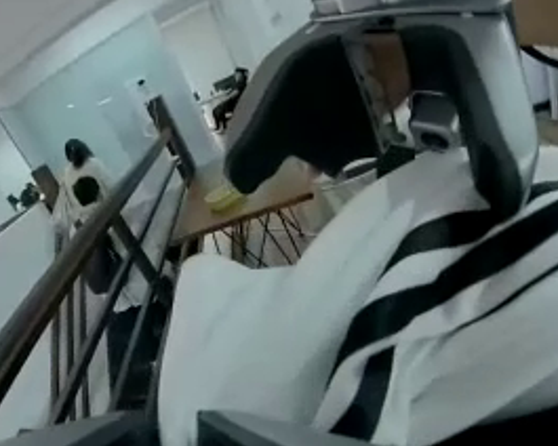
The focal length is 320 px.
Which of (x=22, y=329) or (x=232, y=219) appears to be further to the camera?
(x=232, y=219)

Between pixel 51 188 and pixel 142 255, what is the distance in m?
2.23

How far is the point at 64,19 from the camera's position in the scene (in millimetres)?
1938

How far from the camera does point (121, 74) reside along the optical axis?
381.7 cm

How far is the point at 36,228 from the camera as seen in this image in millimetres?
2448

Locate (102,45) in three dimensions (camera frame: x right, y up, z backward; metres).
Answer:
(-2.178, 2.488, -3.546)

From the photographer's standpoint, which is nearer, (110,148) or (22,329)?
(22,329)

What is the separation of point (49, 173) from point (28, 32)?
1.39 meters

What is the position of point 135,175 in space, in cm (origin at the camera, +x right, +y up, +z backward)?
(-67.0, 24.2, -141.4)

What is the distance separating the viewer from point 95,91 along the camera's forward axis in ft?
12.49

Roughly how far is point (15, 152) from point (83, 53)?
1.84 m

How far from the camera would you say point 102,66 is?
144.93 inches

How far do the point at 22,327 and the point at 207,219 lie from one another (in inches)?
34.50

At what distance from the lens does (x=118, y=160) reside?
4340 millimetres

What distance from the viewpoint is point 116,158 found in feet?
14.15

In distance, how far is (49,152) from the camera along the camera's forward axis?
3995 millimetres

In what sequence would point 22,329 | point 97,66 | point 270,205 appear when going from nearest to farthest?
point 22,329 → point 270,205 → point 97,66
